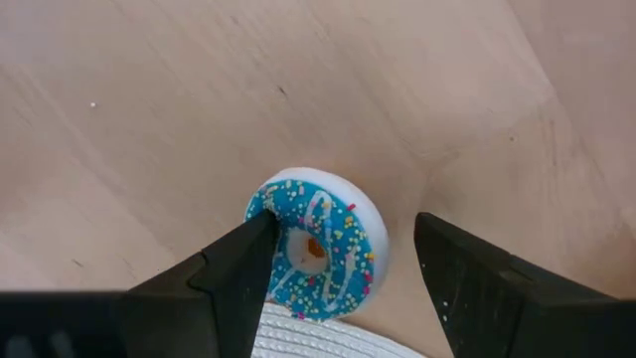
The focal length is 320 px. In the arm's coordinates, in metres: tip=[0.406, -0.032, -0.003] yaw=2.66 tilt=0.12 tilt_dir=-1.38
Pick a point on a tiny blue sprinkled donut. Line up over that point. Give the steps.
Tiny blue sprinkled donut: pixel (332, 250)
Where the gripper would land: (347, 233)
Error right in the image: about -0.005 m
Error up in the image: about -0.001 m
Image right, in the arm's axes = (cos(yaw), sin(yaw)) = (cos(2.66), sin(2.66)) = (-0.886, 0.463)
Image up, in the arm's axes = (-sin(yaw), cos(yaw)) = (-0.463, -0.886)
Move = error right * image right + error up * image up = -0.005 * (-0.886, 0.463) + (-0.001) * (-0.463, -0.886) = (0.005, -0.001) m
New position = tip + move = (0.406, -0.032) + (0.005, -0.001) = (0.411, -0.033) m
Distance to move = sqrt(0.005^2 + (-0.001)^2) = 0.005 m
Lined up to begin with (within 0.02 m)? 0.005 < 0.02, so yes
